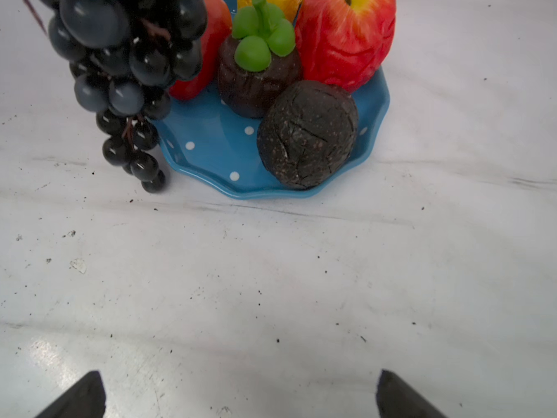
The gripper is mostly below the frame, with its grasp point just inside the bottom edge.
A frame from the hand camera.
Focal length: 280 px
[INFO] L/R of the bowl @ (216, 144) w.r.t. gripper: left
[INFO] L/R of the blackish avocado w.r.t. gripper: right
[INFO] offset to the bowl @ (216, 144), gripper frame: 2.0 centimeters left; 5.0 centimeters up; 16.2 centimeters forward
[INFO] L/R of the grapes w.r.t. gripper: left
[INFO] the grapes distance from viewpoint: 13.2 centimeters
